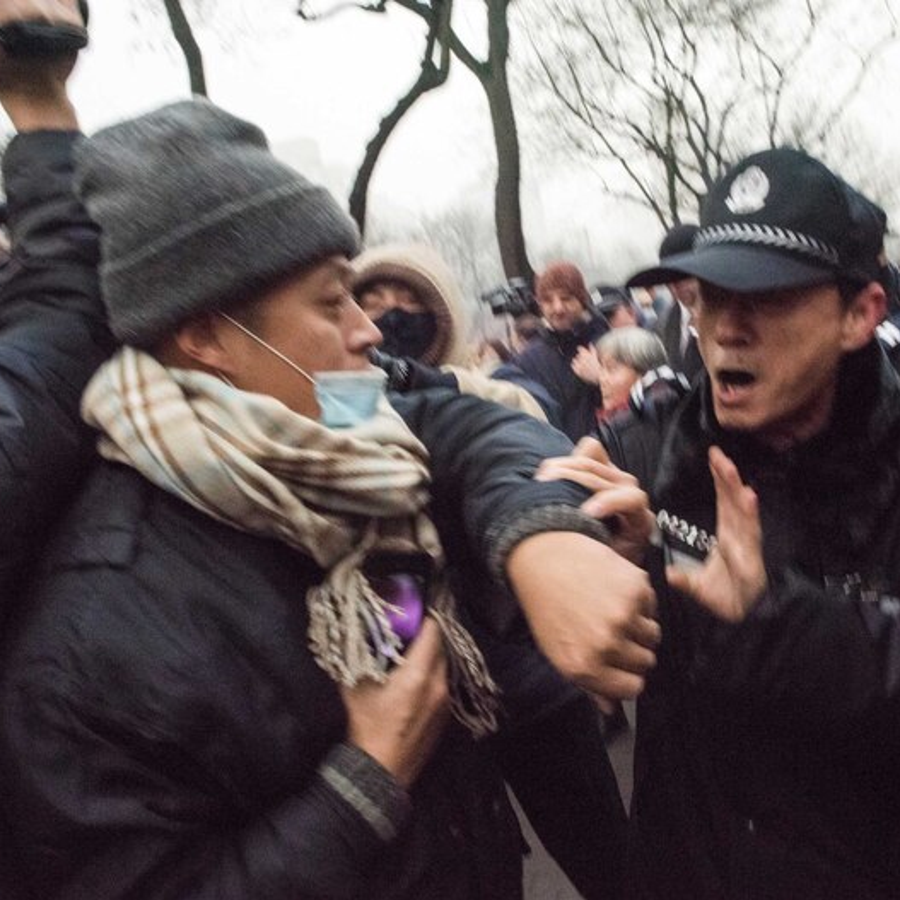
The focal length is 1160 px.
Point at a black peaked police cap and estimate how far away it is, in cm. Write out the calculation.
Pixel: (779, 231)
Endpoints: (629, 282), (882, 214)
Apparent size = √((882 − 629)² + (282 − 214)²) = 262 px
Real size ≈ 25.6 cm
Depth = focal length × real size ÷ apparent size = 1160 × 25.6 ÷ 262 = 113.3 cm
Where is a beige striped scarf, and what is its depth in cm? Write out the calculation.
Pixel: (294, 501)
Endpoints: (113, 357), (496, 689)
Apparent size = √((496 − 113)² + (689 − 357)²) = 507 px
Real size ≈ 40.5 cm
Depth = focal length × real size ÷ apparent size = 1160 × 40.5 ÷ 507 = 92.7 cm
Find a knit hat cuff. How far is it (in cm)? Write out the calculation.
Pixel: (221, 258)
Endpoints: (108, 306), (340, 210)
Apparent size = √((340 − 108)² + (306 − 210)²) = 251 px
Real size ≈ 20.5 cm
Depth = focal length × real size ÷ apparent size = 1160 × 20.5 ÷ 251 = 94.7 cm
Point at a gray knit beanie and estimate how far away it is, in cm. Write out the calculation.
Pixel: (197, 216)
Endpoints: (87, 209), (354, 226)
Apparent size = √((354 − 87)² + (226 − 209)²) = 268 px
Real size ≈ 21.6 cm
Depth = focal length × real size ÷ apparent size = 1160 × 21.6 ÷ 268 = 93.5 cm
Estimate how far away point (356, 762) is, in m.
0.911
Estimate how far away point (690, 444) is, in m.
1.112
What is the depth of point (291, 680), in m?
0.907
